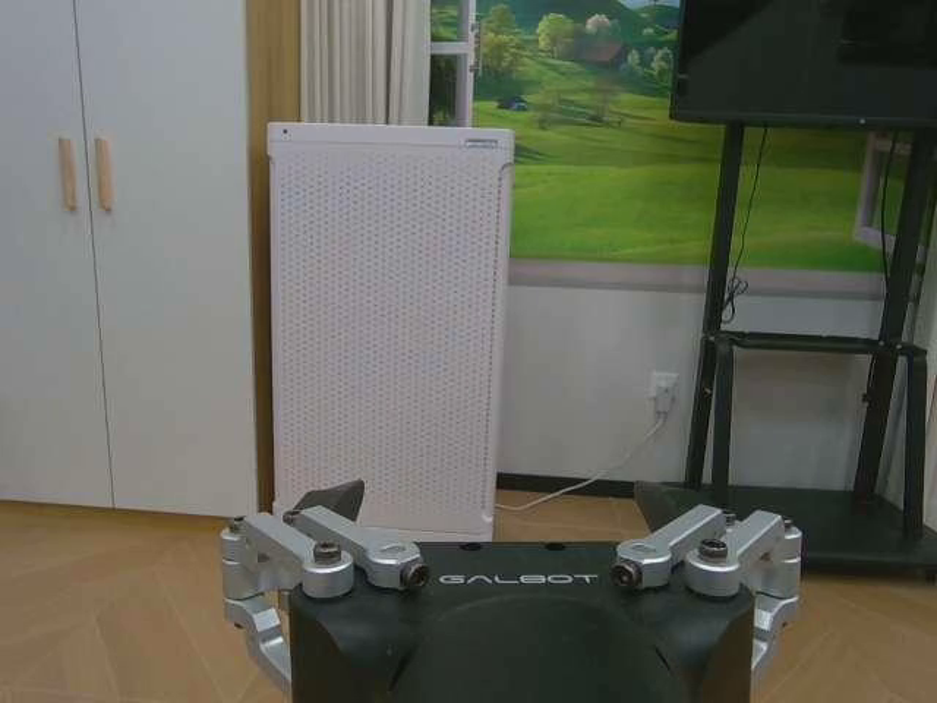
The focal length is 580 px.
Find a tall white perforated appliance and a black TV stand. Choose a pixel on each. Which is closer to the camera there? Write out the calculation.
Tall white perforated appliance: at (388, 321), depth ≈ 135.3 cm
Black TV stand: at (876, 422), depth ≈ 170.8 cm
Depths: 135.3 < 170.8
Answer: tall white perforated appliance
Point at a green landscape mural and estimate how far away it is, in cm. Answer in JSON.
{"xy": [615, 163], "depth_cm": 174.5}
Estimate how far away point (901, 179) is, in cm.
168.2
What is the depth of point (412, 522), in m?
1.443
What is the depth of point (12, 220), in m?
1.403
